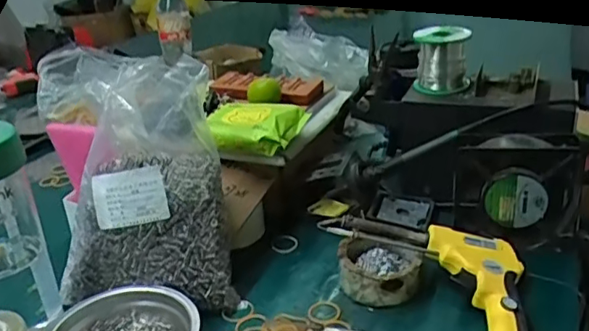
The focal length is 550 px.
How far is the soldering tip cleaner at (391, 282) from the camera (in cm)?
54.5
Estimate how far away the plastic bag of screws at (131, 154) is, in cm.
53.8
